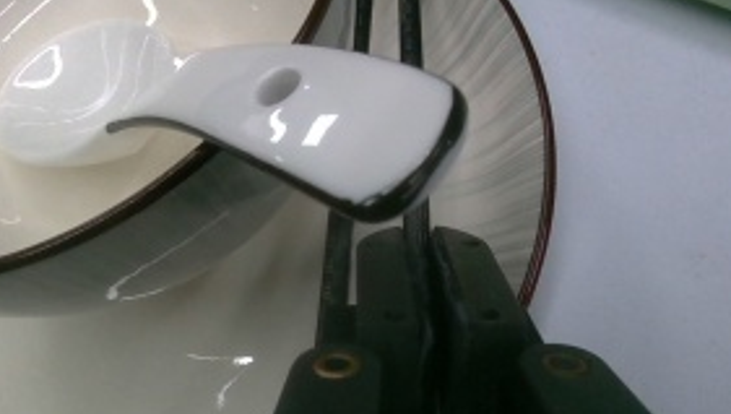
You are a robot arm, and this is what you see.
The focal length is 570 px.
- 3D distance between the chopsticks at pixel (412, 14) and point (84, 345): 11.3 cm
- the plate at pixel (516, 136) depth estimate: 12.3 cm
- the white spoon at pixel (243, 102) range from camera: 6.5 cm
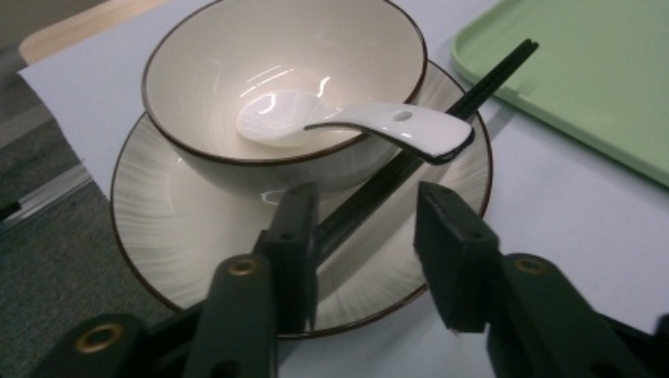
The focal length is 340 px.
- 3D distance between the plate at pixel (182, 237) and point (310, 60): 11.2 cm
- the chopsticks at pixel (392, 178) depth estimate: 14.3 cm
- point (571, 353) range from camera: 5.0 cm
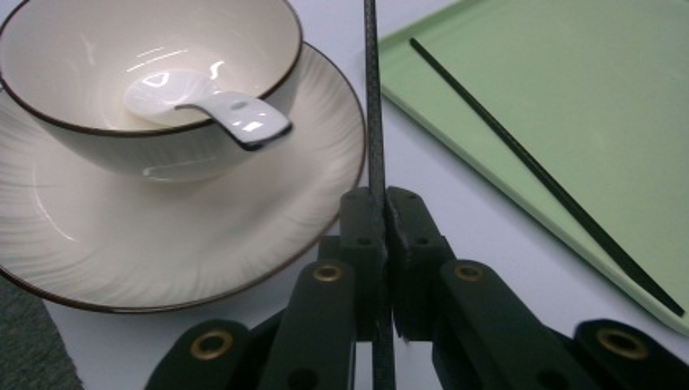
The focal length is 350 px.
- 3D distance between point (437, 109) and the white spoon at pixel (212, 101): 16.3 cm
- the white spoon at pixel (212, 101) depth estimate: 12.1 cm
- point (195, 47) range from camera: 18.9 cm
